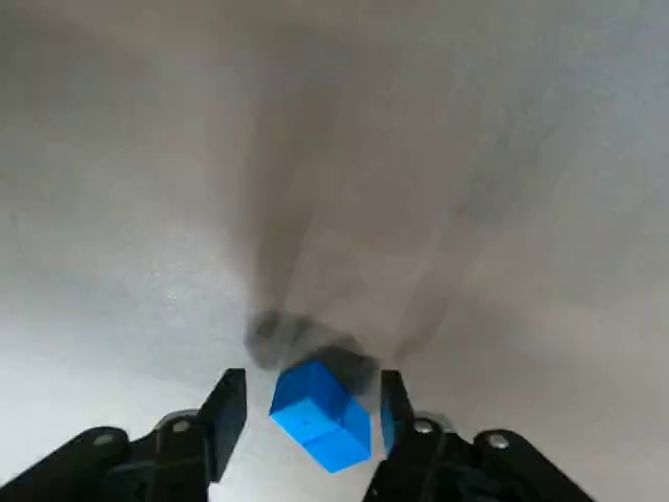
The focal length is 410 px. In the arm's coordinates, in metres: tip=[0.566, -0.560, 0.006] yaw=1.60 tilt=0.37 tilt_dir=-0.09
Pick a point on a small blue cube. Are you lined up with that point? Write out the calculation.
Small blue cube: at (318, 413)
Where the gripper would land: (314, 388)
Gap right in the image ≈ 0.003 m
Gap up in the image ≈ 0.002 m
Image right, in the arm's axes = (cos(yaw), sin(yaw)) = (cos(1.60), sin(1.60)) = (-0.029, 1.000)
Image up, in the arm's axes = (-sin(yaw), cos(yaw)) = (-1.000, -0.029)
Move = gap right × image right + gap up × image up = 0.003 × (-0.029, 1.000) + 0.002 × (-1.000, -0.029) = (-0.002, 0.003) m
Target = tip + move = (0.566, -0.560) + (-0.002, 0.003) = (0.564, -0.557) m
Length of the move = √((-0.002)² + 0.003²) = 0.004 m
Lined up (within 0.02 m)? 0.004 < 0.02, so yes
